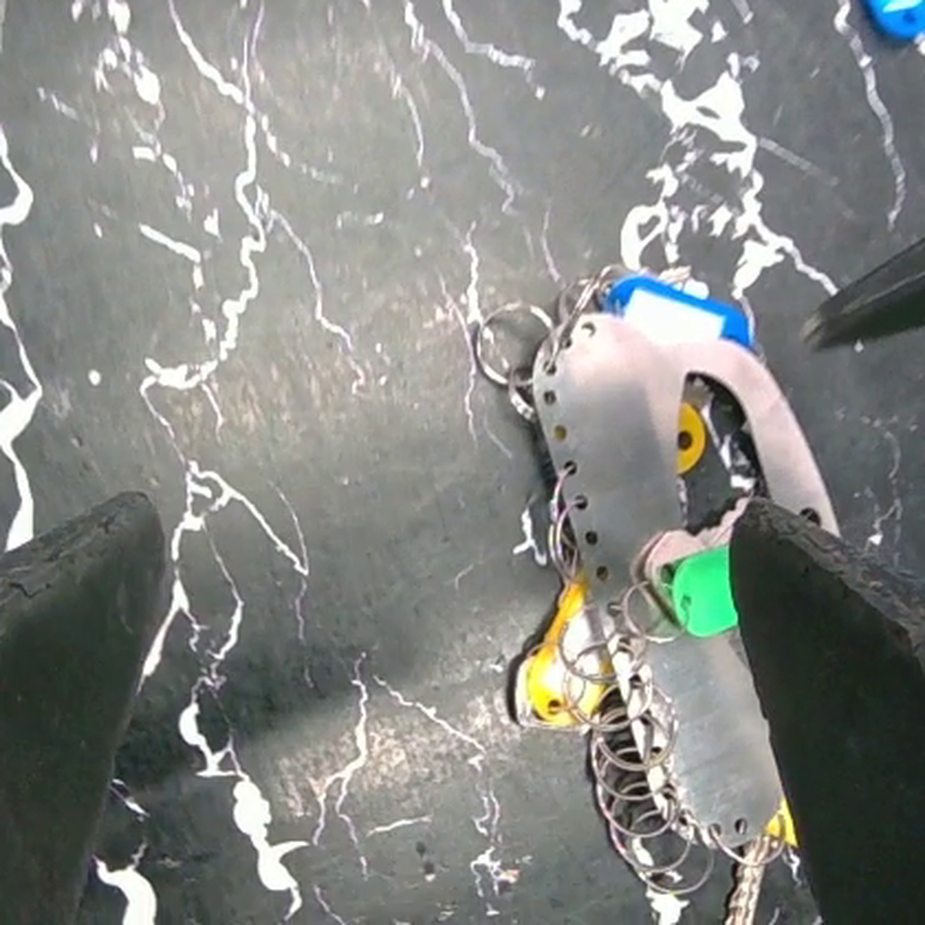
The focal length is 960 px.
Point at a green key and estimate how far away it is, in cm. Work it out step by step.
Pixel: (699, 573)
Edges: (696, 554), (706, 635)
Size in the image = sqrt((706 - 696)**2 + (635 - 554)**2) = 82 px
Real size ~ 2.2 cm
Distance = focal length * real size / size in the image = 960 * 2.2 / 82 = 25.8 cm
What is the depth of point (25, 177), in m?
0.249
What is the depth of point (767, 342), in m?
0.295
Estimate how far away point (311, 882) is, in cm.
24.1
